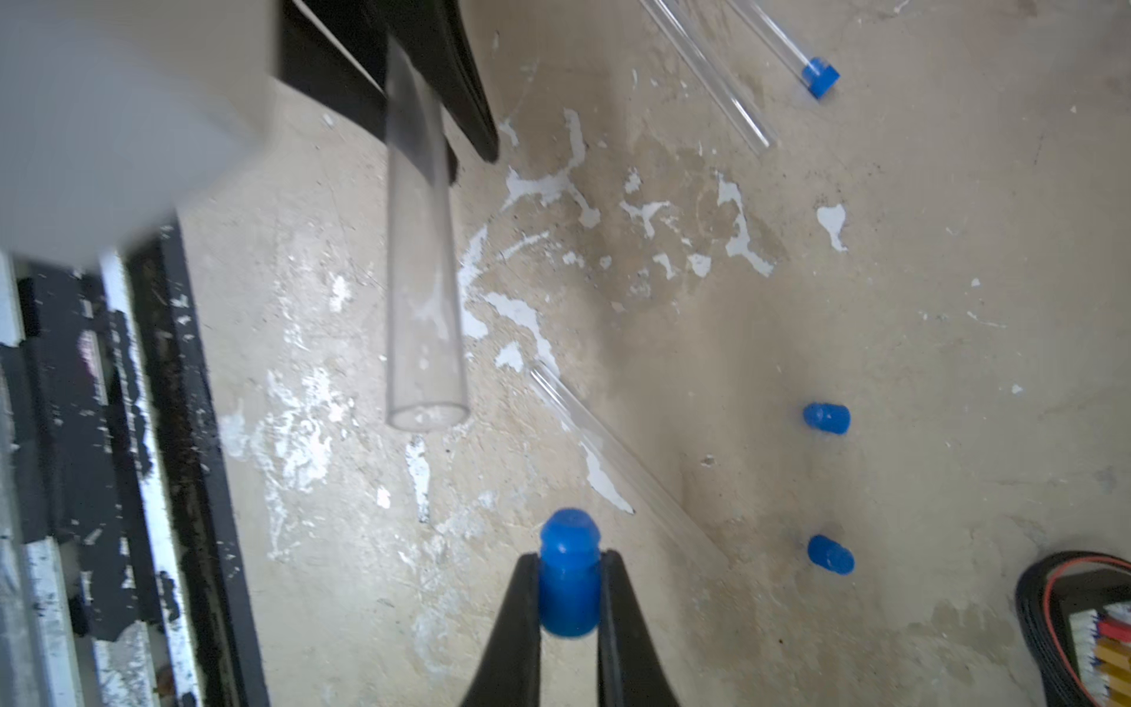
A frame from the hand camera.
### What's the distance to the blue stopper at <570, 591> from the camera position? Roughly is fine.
Depth: 8 cm.

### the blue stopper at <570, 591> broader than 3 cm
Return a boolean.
false

